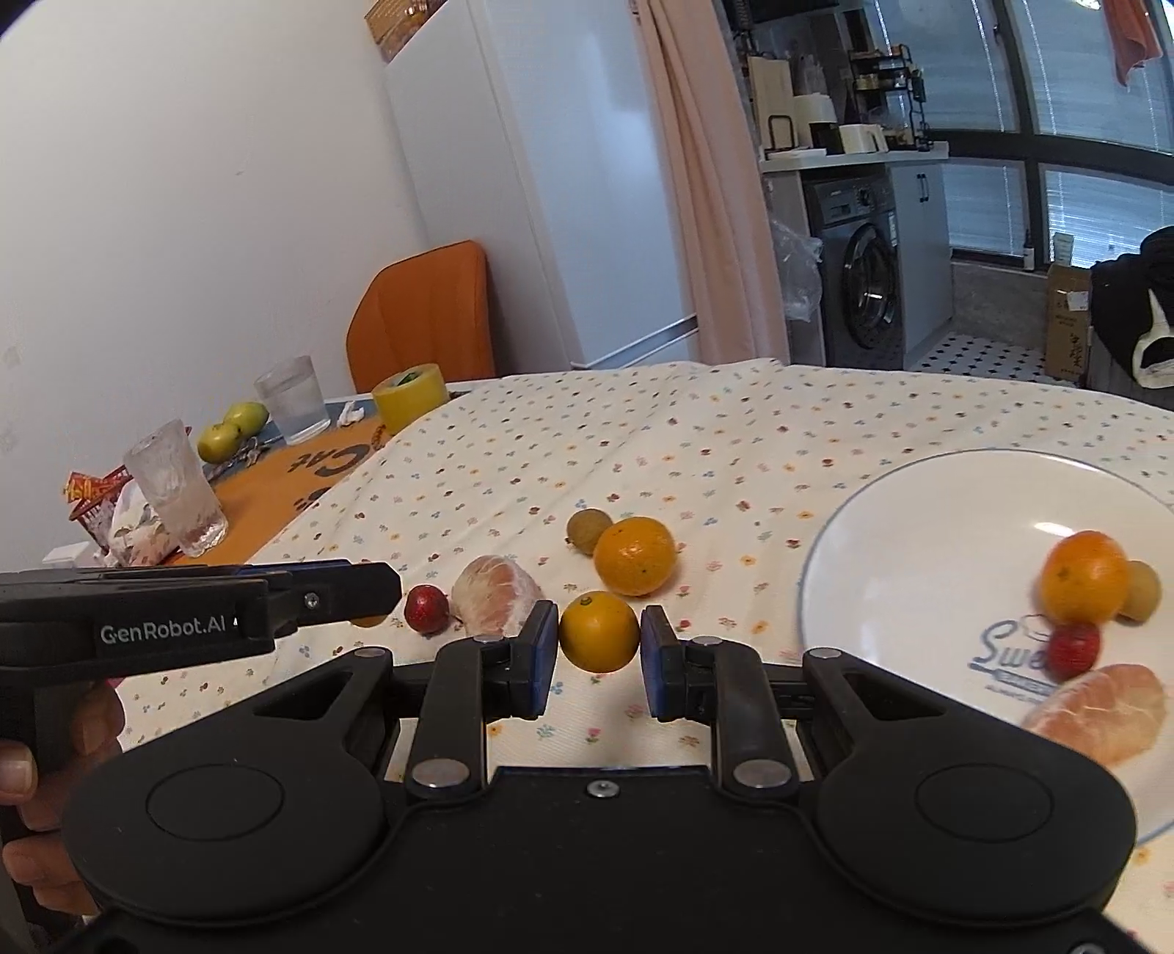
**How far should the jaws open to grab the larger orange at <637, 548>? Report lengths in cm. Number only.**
4.0

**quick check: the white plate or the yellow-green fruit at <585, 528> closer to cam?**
white plate

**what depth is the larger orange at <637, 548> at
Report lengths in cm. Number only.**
25.8

